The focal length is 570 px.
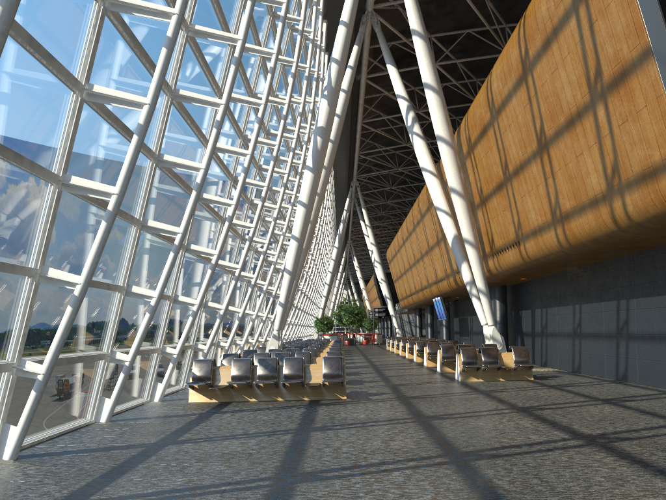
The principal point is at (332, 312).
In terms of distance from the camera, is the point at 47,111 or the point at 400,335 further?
the point at 400,335

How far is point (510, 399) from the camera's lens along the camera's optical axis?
1106cm

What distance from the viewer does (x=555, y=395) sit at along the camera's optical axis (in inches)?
454

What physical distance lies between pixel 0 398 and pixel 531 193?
1199 cm

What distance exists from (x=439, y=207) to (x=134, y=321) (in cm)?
1404

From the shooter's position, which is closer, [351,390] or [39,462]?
[39,462]

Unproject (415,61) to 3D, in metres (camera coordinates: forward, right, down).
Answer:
(34.04, 4.88, -14.87)

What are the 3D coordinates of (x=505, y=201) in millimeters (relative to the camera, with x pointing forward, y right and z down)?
(15953, 4786, -3080)

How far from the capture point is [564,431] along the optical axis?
758cm

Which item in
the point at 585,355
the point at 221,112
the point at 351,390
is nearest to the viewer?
the point at 221,112

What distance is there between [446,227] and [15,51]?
17351mm

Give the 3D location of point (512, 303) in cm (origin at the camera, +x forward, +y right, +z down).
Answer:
(2285, 717, -34)

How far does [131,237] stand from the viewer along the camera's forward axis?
30.7 feet

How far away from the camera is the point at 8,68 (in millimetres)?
5511

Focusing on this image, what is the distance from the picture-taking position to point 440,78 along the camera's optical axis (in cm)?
3695

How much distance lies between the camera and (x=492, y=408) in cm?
990

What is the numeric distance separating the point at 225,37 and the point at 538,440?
25.9 feet

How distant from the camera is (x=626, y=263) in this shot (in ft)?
45.0

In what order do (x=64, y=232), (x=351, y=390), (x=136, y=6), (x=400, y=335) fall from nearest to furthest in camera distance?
(x=136, y=6) < (x=64, y=232) < (x=351, y=390) < (x=400, y=335)

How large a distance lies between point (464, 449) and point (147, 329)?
5.49 meters

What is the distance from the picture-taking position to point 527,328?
21.0 meters

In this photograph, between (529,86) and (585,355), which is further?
(585,355)

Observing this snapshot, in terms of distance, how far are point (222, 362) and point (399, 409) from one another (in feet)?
20.8
